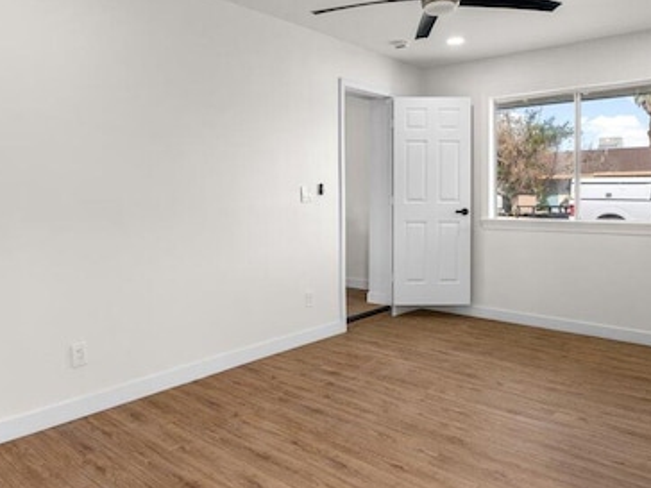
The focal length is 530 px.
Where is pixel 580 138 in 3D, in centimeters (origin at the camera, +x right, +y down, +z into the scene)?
(233, -98, 478)

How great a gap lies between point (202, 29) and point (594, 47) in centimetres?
337

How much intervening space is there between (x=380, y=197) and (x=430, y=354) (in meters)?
1.95

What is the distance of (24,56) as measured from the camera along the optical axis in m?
2.64

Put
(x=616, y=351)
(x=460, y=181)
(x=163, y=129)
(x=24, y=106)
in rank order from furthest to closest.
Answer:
(x=460, y=181) > (x=616, y=351) > (x=163, y=129) > (x=24, y=106)

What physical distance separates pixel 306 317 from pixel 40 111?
2.55 meters

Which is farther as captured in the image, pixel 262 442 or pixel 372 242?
pixel 372 242

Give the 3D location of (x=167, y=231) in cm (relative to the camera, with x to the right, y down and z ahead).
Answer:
(-102, -9, 337)

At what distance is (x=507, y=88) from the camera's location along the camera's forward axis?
16.5 ft

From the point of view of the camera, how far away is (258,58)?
3.85 meters

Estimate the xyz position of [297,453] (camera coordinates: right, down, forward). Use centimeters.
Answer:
(-14, 100, 263)

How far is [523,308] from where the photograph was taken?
5.08 meters

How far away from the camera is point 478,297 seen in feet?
17.6

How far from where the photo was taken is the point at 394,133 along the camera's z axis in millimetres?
5201

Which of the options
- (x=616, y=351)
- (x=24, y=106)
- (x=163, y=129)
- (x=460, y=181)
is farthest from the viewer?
(x=460, y=181)

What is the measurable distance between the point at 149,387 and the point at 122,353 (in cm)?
29

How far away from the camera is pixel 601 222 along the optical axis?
4.58m

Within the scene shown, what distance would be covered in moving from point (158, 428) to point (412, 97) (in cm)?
388

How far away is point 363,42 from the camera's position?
4.60 meters

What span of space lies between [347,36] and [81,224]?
9.03 ft

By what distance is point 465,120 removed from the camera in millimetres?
5165

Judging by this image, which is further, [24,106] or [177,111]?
[177,111]

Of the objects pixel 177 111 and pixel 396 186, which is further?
pixel 396 186
